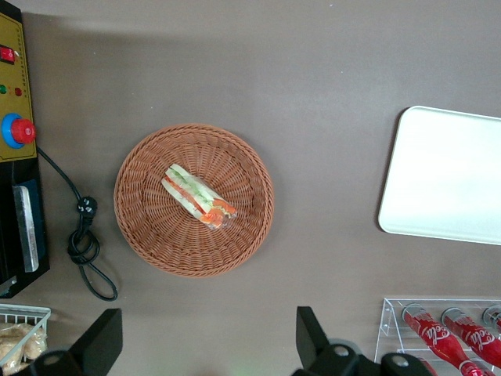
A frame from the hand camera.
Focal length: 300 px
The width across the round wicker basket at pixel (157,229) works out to 30 cm.
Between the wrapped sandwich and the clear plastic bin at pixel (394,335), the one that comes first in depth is the wrapped sandwich.
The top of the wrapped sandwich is 9 cm above the table.
